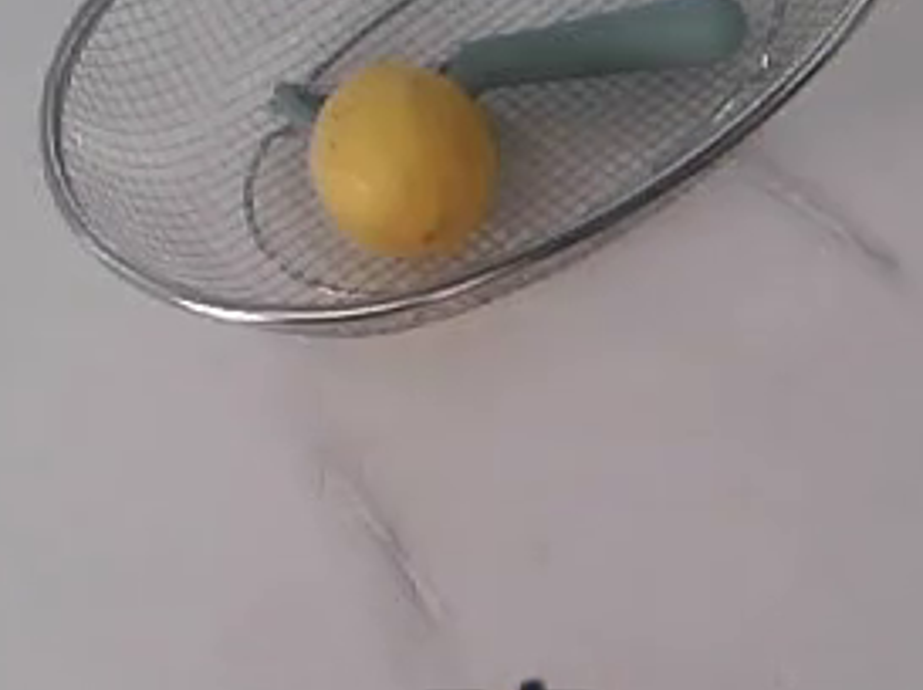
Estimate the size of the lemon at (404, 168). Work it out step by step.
Physical span ≈ 6.1 cm
Opposite edges: (404, 62), (404, 255)
Span in the image = 255 - 62 = 193 px
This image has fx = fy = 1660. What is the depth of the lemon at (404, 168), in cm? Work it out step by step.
Depth = focal length · physical span / span in the image = 1660 · 6.1 / 193 = 52.5 cm
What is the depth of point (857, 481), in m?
0.478
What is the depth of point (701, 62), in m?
0.558
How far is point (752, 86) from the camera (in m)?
0.557
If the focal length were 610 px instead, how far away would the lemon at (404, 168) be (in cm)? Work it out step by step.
Depth = focal length · physical span / span in the image = 610 · 6.1 / 193 = 19.3 cm
